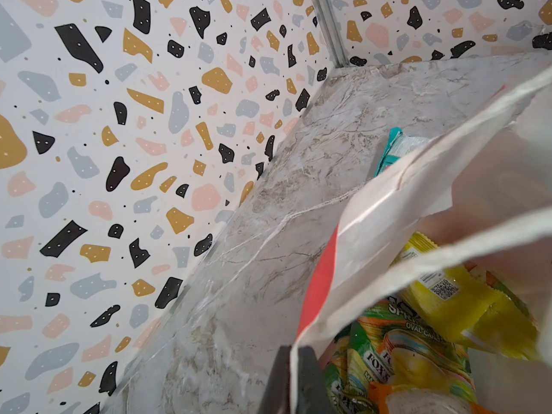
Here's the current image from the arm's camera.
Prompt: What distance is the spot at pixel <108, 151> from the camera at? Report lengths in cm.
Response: 43.7cm or so.

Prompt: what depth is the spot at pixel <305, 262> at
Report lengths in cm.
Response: Its depth is about 44.6cm.

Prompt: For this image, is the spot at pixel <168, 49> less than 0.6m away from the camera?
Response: Yep.

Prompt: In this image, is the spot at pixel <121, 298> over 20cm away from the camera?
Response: Yep.

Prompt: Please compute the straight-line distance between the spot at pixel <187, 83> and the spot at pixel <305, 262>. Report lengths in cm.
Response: Roughly 34.1cm.

